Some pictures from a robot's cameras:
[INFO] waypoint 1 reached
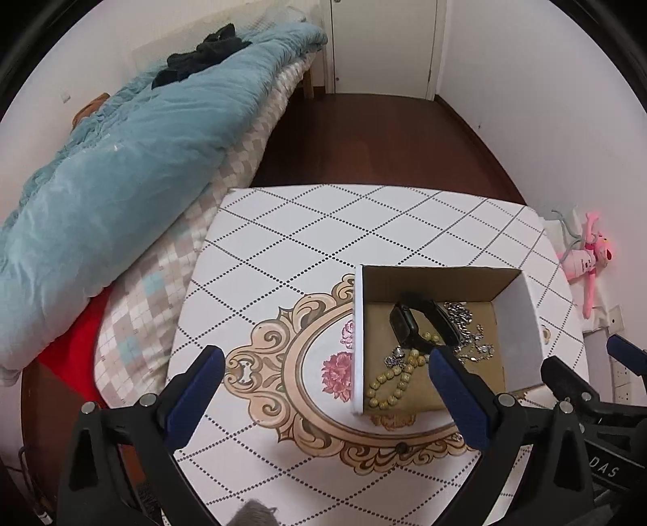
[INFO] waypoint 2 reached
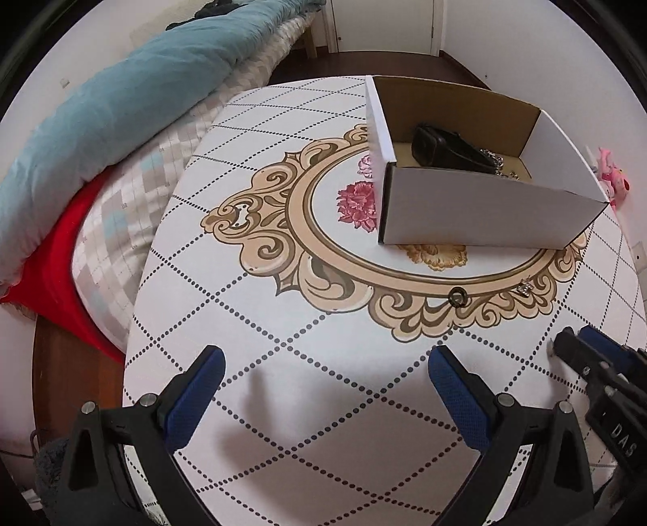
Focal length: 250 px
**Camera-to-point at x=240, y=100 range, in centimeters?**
about 29 cm

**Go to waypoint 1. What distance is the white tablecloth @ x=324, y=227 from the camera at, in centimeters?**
about 32 cm

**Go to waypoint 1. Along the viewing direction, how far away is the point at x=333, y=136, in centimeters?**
about 124 cm

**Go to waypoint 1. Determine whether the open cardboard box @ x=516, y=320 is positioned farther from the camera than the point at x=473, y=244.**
no

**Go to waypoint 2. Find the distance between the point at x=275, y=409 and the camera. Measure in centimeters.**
about 13 cm

